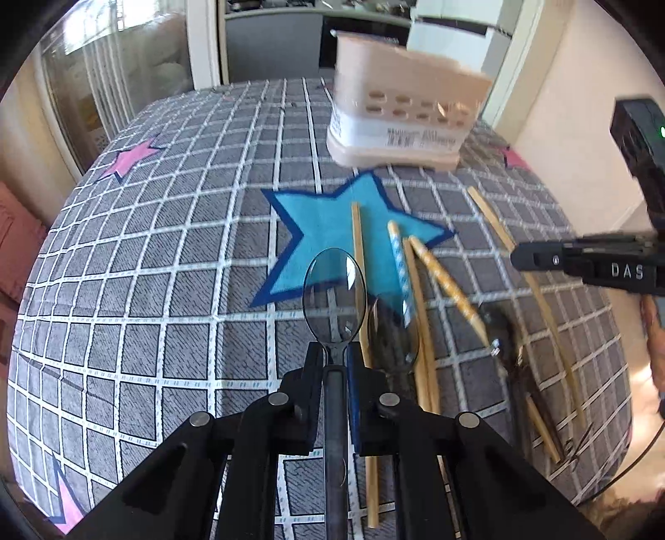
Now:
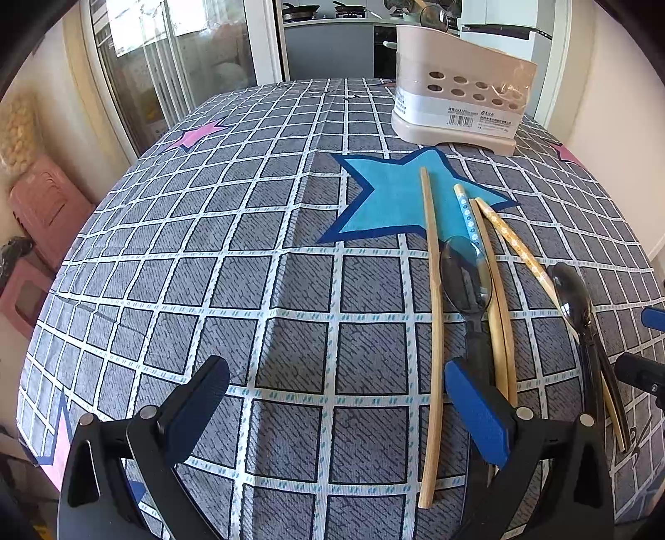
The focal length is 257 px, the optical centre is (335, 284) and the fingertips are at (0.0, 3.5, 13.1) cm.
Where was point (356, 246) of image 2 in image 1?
[287, 308]
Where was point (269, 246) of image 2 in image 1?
[205, 311]
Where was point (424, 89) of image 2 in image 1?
[362, 111]
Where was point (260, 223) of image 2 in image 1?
[195, 284]
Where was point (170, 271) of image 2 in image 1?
[120, 338]
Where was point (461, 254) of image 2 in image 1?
[390, 308]
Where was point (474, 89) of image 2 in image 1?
[418, 109]
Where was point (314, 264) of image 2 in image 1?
[249, 332]
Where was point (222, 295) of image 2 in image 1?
[172, 366]
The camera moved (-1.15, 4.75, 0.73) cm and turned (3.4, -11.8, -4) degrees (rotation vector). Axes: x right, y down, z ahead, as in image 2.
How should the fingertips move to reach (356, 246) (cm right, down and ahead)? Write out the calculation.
Same point in image 1: (287, 308)
Lens distortion: small
With the camera's turn undone = (287, 308) rotated by (-3.4, 11.8, 4) degrees = (338, 321)
Disparity in y = 321 - 246 = 75 px
Pixels from centre = 321 - 284 = 37 px
Depth = (focal length · move down - pixels from centre · move ahead) / disparity = (257 · 4.75 - 37 · 0.73) / 75 = (1220.75 - 27.01) / 75 = 1193.74 / 75 = 15.9 cm
Right of the camera = (x - centre x) · depth / focal length = (356 - 335) · 15.9 / 257 = 1.3 cm
Down from the camera = (y - centre y) · depth / focal length = (246 - 284) · 15.9 / 257 = -2.4 cm
Offset = (right, down, depth) - fingertips = (1.3, -2.4, 15.9) - (0.0, 3.5, 13.1) = (1.3, -5.9, 2.8) cm
Between the fingers? no
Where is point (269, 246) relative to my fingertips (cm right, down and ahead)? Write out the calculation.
Same point in image 1: (205, 311)
Lens distortion: small
With the camera's turn undone = (205, 311) rotated by (-3.4, 11.8, 4) degrees = (263, 317)
Disparity in y = 317 - 246 = 71 px
Pixels from centre = 317 - 284 = 33 px
Depth = (focal length · move down - pixels from centre · move ahead) / disparity = (257 · 4.75 - 33 · 0.73) / 71 = (1220.75 - 24.09) / 71 = 1196.66 / 71 = 16.9 cm
Right of the camera ≈ -4.5 cm
Down from the camera ≈ -2.6 cm
Offset = (right, down, depth) - fingertips = (-4.5, -2.6, 16.9) - (0.0, 3.5, 13.1) = (-4.5, -6.1, 3.8) cm
Between the fingers? no
